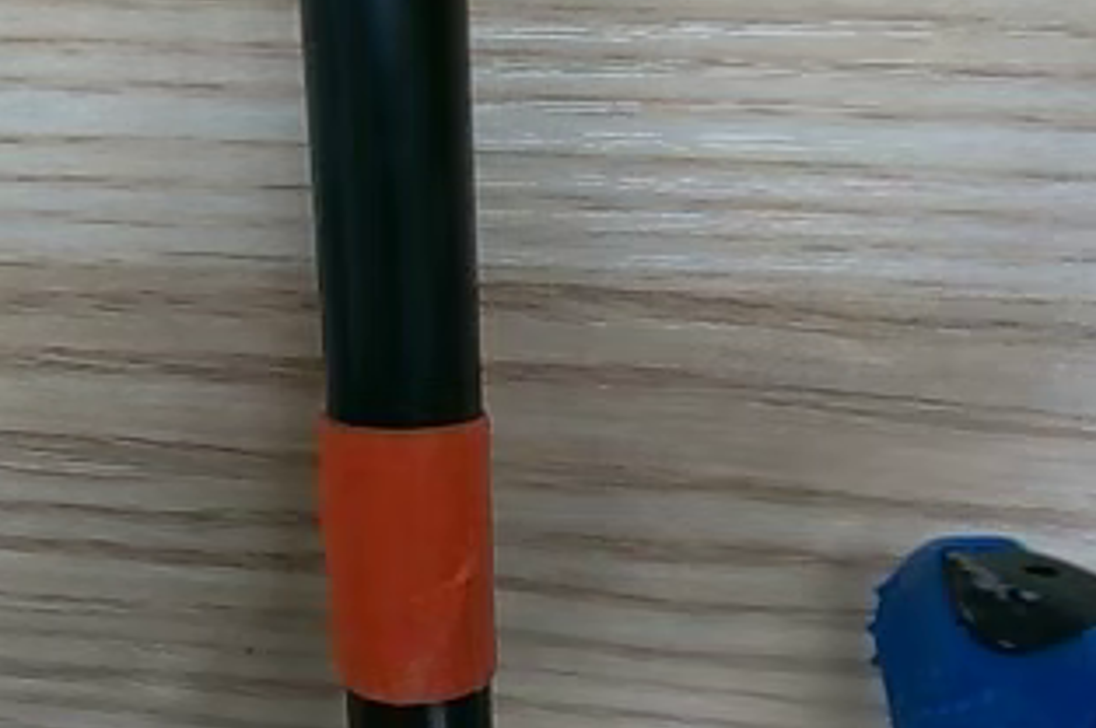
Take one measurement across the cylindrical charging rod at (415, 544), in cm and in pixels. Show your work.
True size ≈ 1.2 cm
Edges: (328, 548), (486, 542)
Size in the image = sqrt((486 - 328)^2 + (548 - 542)^2) = 158 px
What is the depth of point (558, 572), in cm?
13.4
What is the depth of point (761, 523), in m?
0.132
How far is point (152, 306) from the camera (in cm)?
12.4
